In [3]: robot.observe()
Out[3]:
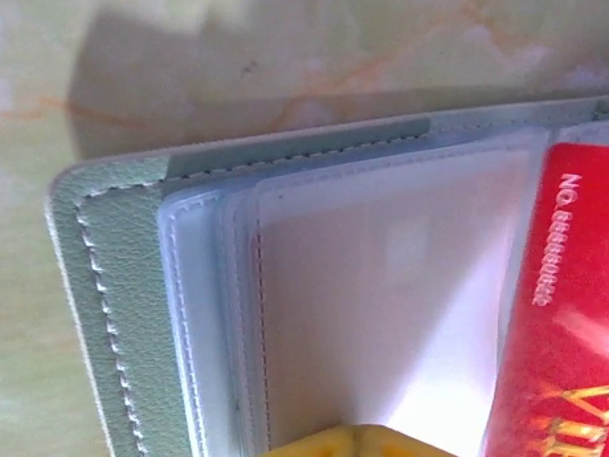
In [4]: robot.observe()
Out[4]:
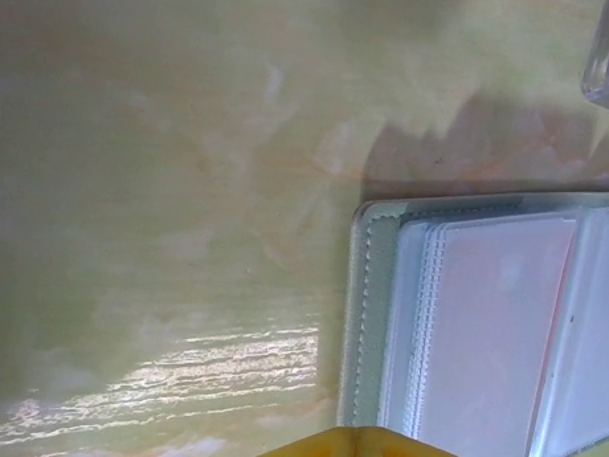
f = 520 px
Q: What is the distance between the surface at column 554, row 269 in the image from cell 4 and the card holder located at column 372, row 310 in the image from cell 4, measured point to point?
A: 6 centimeters
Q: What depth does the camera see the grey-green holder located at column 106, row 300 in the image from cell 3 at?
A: 7 centimeters
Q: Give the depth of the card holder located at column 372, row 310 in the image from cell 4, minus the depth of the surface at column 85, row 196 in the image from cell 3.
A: 6 centimeters
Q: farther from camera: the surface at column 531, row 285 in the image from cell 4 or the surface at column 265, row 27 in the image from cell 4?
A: The surface at column 531, row 285 in the image from cell 4
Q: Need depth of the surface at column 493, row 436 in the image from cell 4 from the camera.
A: 15 centimeters
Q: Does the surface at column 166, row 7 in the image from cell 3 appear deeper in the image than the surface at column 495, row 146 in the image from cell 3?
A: No
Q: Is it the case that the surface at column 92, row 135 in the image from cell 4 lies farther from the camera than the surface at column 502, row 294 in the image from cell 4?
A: No
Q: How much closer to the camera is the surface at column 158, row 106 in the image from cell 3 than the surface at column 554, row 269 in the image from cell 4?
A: 8 centimeters
